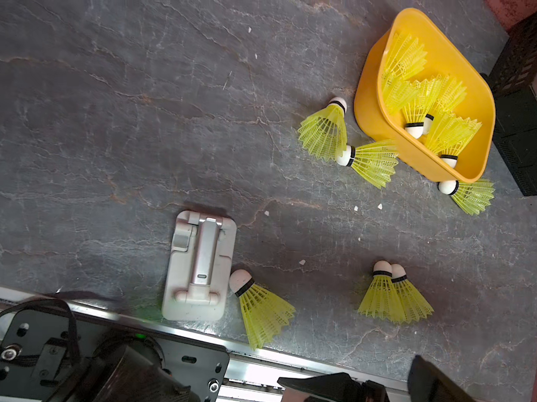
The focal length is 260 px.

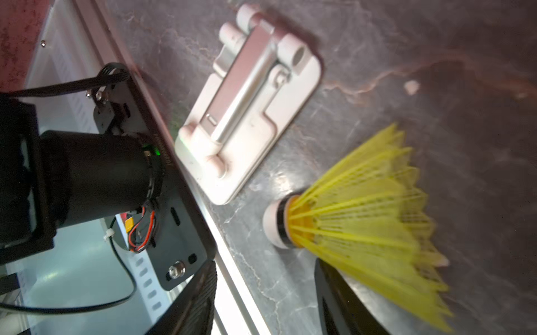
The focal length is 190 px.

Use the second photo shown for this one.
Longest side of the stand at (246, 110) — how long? Roughly 10.9 cm.
